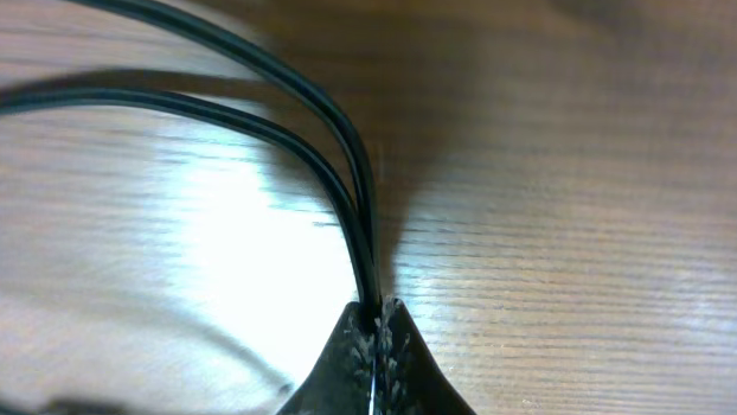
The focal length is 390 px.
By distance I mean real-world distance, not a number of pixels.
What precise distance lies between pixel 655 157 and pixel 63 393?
0.193 metres

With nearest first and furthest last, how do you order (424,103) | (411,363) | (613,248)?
(411,363)
(424,103)
(613,248)

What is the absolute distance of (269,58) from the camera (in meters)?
0.081

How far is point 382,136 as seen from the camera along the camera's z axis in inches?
3.56

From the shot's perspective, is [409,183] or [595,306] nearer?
[409,183]

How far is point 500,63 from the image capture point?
3.30 inches

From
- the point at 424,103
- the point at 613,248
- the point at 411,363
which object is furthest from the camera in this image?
the point at 613,248

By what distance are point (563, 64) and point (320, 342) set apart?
101 mm

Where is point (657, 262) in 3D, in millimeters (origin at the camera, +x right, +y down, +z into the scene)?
(84, 16, 111)

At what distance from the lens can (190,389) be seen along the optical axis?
5.11 inches

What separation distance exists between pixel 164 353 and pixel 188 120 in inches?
3.09

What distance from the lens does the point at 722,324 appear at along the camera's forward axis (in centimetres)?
12.4

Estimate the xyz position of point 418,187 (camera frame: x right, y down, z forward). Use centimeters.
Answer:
(1.3, -0.5, 9.7)

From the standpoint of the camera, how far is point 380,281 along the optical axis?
0.111 metres

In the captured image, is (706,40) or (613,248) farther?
(613,248)

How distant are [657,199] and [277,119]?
10.0 centimetres

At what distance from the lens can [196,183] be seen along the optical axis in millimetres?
94

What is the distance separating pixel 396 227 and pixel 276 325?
0.161 ft

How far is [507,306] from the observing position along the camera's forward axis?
11.7 centimetres

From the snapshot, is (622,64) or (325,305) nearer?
(622,64)

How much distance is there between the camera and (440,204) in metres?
0.099

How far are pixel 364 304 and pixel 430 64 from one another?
60mm

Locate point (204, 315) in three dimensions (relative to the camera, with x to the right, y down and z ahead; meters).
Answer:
(-0.049, 0.032, 0.115)
